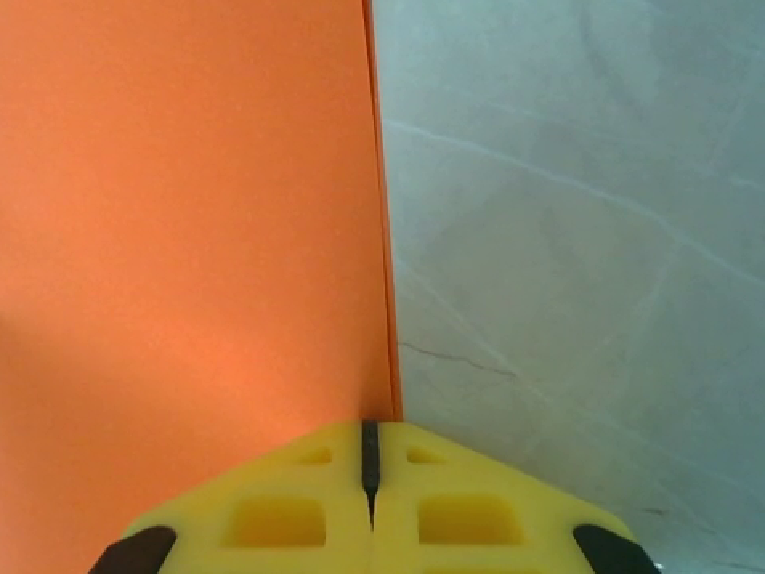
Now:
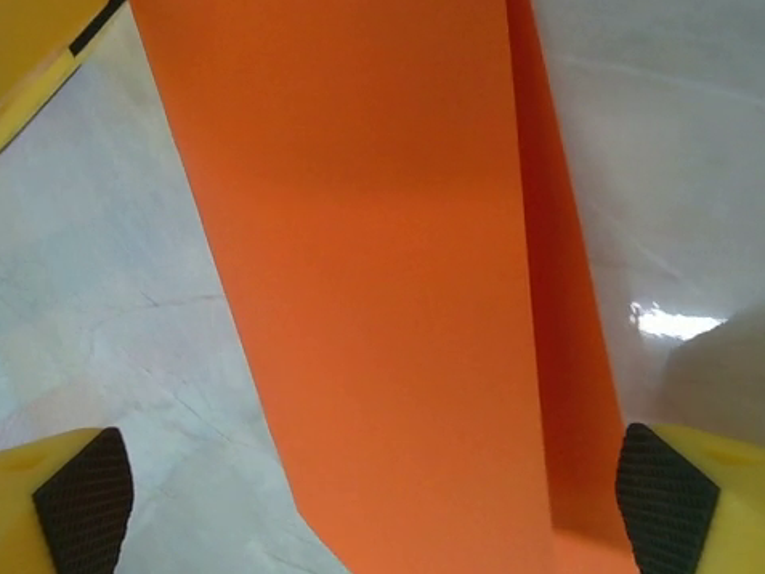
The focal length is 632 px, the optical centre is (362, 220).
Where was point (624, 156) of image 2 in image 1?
[464, 243]
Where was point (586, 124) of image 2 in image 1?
[424, 204]
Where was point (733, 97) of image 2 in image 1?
[579, 190]
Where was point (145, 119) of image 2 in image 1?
out of view
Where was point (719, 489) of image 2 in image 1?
on the gripper
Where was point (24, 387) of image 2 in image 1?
out of view
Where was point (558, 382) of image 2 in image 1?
hidden
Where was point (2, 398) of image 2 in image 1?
out of view
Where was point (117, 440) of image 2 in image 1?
on the gripper
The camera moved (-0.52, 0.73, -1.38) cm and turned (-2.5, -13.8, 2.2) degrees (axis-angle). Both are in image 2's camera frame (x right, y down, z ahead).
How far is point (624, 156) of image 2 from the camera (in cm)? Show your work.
In image 1: (464, 243)
Lens distortion: small
Corrected for the turn = (464, 243) rotated by (2.5, 13.8, -2.2) degrees = (630, 209)
Shift in y = 209 − 156 = 53 px
Pixels from centre = 209 − 220 = -11 px
Depth = (focal length × move down − pixels from centre × move ahead) / shift = (632 × 0.73 − (-11) × (-1.38)) / 53 = (461.36 − 15.18) / 53 = 446.18 / 53 = 8.4 cm
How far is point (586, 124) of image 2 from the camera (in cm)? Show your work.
In image 1: (424, 204)
Lens distortion: small
Corrected for the turn = (424, 204) rotated by (2.5, 13.8, -2.2) degrees = (584, 169)
Shift in y = 169 − 124 = 45 px
Pixels from centre = 169 − 220 = -51 px
Depth = (focal length × move down − pixels from centre × move ahead) / shift = (632 × 0.73 − (-51) × (-1.38)) / 45 = (461.36 − 70.38) / 45 = 390.98 / 45 = 8.7 cm
